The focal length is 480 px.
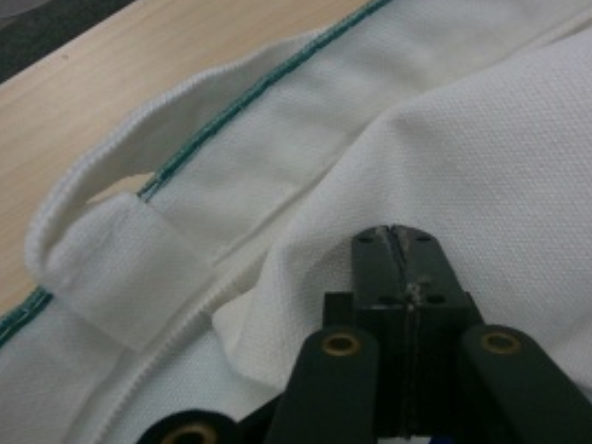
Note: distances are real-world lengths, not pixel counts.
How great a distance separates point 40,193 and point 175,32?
0.11m

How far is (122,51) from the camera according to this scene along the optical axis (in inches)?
10.97

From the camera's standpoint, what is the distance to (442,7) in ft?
0.65

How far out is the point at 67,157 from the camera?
0.832 ft

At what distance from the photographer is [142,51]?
10.87 inches

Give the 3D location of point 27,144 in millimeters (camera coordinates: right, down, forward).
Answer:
(-135, -39, 261)

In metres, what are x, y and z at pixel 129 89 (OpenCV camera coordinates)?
(-0.087, -0.070, 0.266)

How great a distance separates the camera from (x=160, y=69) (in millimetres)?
268

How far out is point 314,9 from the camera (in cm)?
26.6

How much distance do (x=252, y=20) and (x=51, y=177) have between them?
13.2 centimetres

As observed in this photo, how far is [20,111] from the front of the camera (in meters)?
0.27

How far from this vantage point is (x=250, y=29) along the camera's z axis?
0.27 m

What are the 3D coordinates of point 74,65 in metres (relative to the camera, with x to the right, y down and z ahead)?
(-0.121, -0.086, 0.280)

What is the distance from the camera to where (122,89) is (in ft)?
0.87
